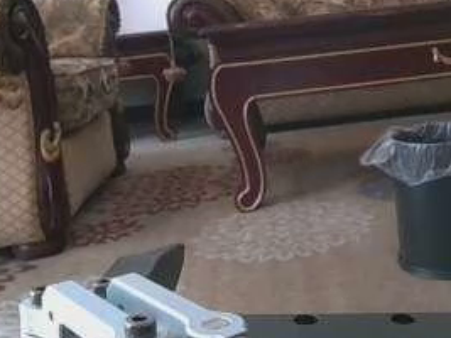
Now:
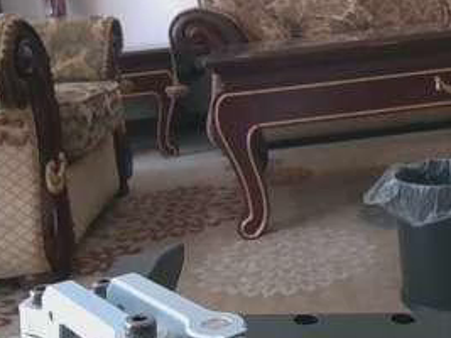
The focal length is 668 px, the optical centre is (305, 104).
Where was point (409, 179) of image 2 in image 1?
[406, 140]
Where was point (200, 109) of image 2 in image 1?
[198, 94]
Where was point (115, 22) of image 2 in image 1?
[112, 1]
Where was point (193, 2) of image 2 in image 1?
out of view
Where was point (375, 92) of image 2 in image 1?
[373, 63]
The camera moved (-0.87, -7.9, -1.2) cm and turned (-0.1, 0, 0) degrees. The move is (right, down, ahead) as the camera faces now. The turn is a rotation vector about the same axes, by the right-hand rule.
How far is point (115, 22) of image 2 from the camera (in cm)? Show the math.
Same point in image 1: (112, 1)
Lens distortion: small
With the camera's turn undone = (112, 1) rotated by (0.1, 0, 0) degrees = (112, 0)
Shift in y = 0 - 22 = -22 px
Pixels from centre = 0 - 104 = -104 px
Depth = (focal length * move down - pixels from centre * move ahead) / shift = (668 * (-7.9) - (-104) * (-1.2)) / (-22) = (-5277.2 - 124.8) / (-22) = -5402 / (-22) = 245.5 cm
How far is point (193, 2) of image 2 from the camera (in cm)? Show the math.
Same point in image 1: out of view, so can't triangulate
Depth ~ 375.9 cm
